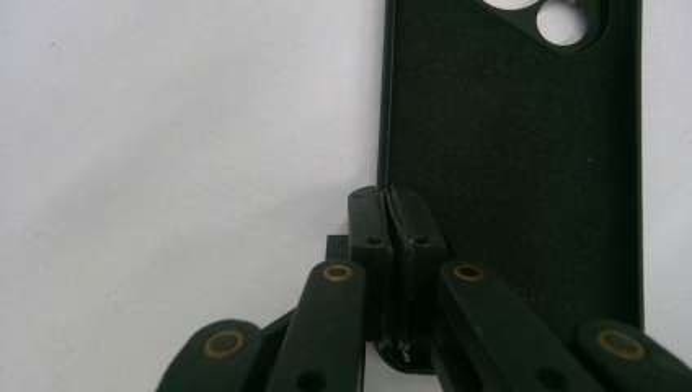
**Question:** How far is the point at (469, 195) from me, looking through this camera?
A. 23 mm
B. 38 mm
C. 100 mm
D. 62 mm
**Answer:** C.

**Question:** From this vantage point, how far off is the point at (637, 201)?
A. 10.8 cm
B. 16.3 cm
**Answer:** A.

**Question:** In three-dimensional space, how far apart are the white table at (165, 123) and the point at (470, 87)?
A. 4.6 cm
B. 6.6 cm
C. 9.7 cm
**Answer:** C.

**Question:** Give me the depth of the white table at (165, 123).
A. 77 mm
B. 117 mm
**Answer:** B.

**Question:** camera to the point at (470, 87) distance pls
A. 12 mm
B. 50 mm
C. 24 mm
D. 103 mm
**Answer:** D.

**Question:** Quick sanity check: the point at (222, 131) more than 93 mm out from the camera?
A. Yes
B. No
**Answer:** A.

